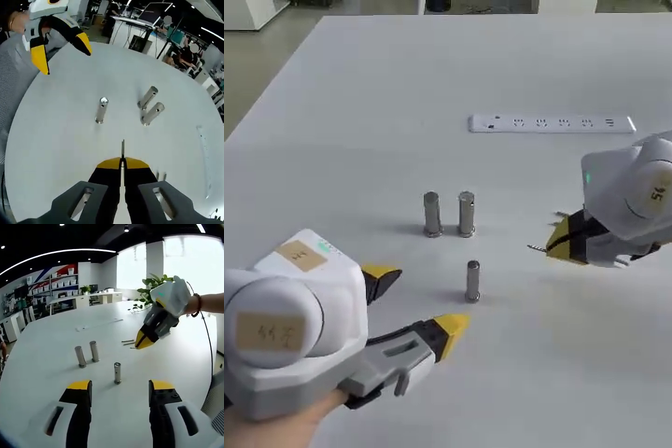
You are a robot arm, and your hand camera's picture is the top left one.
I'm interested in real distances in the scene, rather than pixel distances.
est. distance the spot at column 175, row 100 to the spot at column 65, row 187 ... 397 mm
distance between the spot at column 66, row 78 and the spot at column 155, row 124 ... 263 mm
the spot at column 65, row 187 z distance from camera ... 114 mm
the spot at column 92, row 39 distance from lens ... 2297 mm
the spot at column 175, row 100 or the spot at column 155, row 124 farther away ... The spot at column 175, row 100
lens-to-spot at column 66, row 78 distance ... 239 mm
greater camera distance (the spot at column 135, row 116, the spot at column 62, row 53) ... The spot at column 62, row 53
